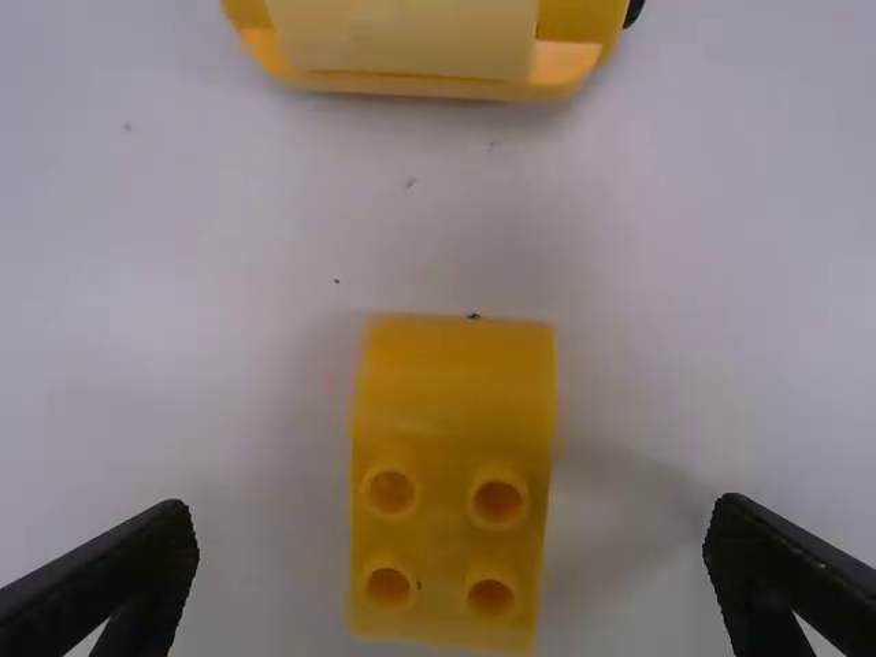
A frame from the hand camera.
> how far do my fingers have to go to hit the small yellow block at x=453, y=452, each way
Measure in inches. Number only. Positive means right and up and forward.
(+0.0, +0.8, -0.2)
